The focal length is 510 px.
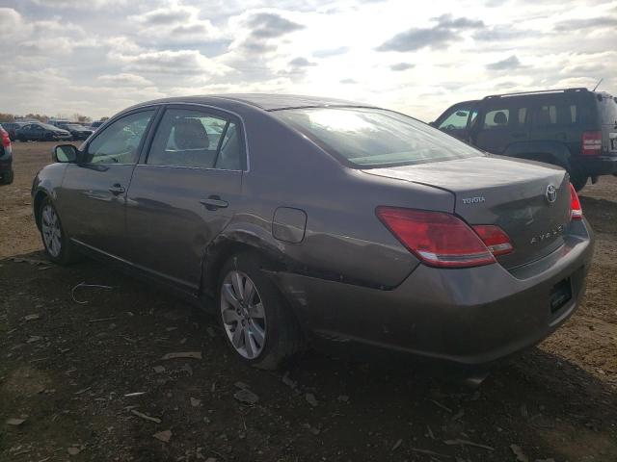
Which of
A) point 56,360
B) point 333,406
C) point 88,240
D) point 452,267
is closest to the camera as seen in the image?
point 452,267

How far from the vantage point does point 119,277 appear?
473 centimetres

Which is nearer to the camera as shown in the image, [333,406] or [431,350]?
[431,350]

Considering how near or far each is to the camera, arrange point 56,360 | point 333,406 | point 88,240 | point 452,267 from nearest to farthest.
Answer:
1. point 452,267
2. point 333,406
3. point 56,360
4. point 88,240

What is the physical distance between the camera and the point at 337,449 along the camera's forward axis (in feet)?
7.63

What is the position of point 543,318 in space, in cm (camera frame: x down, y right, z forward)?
(41, 111, 240)

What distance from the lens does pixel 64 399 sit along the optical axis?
8.99ft

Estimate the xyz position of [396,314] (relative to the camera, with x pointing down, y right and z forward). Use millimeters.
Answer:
(368, 389, 2250)

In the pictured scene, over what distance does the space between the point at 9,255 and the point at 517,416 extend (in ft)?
17.3

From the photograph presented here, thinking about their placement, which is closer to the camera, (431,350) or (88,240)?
(431,350)

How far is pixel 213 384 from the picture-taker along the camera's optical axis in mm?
2898

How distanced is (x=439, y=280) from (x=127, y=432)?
65.0 inches

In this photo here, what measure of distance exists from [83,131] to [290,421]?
45348 mm

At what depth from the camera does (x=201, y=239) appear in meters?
3.17

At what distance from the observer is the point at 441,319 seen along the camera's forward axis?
215 cm

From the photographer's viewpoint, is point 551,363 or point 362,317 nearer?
point 362,317

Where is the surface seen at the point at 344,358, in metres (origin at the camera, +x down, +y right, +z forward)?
(0.65, 0.18, 2.57)

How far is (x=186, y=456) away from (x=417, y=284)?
4.24 ft

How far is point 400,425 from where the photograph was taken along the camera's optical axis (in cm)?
249

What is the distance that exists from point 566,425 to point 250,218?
1.90m

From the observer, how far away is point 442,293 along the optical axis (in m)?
2.12

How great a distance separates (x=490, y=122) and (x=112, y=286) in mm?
7253

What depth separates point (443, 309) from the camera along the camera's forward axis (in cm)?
213
